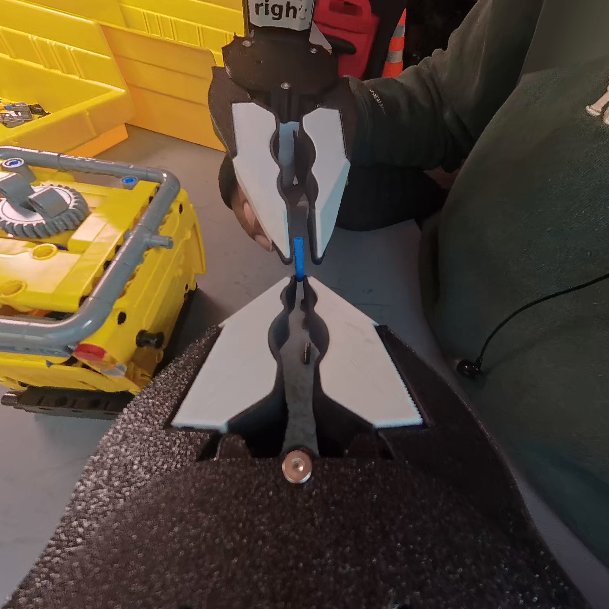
### What's the depth to the grey gear at (x=37, y=217)? Answer in metres.
About 0.098 m

### Judge whether pixel (x=418, y=451) lies more than 0.03 m away from the camera. Yes or no?
Yes

### Please report the distance between the lens and the blue pin at (x=298, y=253). Answer in metres.
About 0.133 m

### depth of pixel (x=526, y=286)
Answer in metres.
About 0.164 m

### Quick one: the grey table at (x=39, y=461) or the green sweatshirt at (x=527, y=263), which is farther out from the camera?
The green sweatshirt

